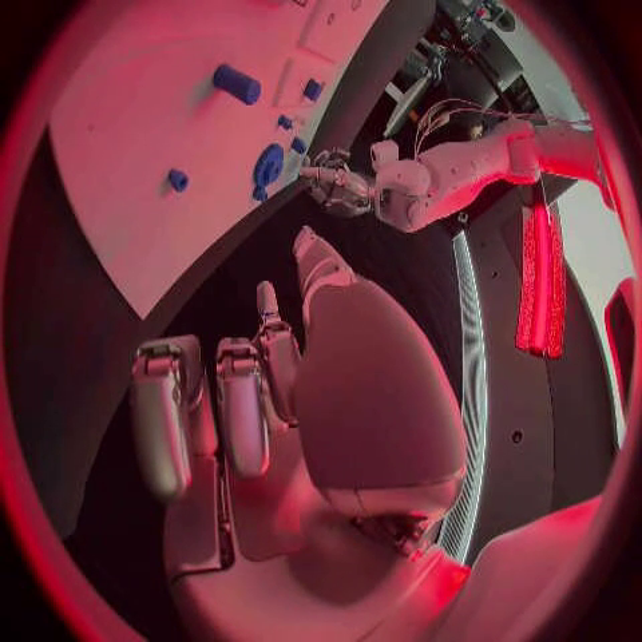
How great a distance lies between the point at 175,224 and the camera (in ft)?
0.489

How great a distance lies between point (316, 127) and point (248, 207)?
0.190 metres

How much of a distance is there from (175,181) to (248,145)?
11.7cm

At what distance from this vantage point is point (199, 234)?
0.203 meters

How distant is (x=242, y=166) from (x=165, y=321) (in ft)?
0.757

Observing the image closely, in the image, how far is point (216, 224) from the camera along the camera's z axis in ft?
0.733

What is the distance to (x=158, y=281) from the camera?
0.170m

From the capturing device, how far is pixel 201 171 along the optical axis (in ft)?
0.453

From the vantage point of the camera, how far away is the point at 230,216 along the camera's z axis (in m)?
0.245

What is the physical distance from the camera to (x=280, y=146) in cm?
22.3

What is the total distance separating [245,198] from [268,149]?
7.4 cm

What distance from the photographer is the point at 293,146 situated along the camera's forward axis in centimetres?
25.8

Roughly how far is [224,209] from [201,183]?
7.1 centimetres

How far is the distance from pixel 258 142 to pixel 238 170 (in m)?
0.041

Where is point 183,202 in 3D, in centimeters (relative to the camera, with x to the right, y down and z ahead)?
(-13.8, -9.9, 14.2)

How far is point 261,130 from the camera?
0.564ft

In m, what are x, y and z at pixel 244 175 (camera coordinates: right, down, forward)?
(-0.101, -0.163, 0.209)

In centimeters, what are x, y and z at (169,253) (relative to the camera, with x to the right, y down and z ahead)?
(-17.3, -6.4, 16.4)
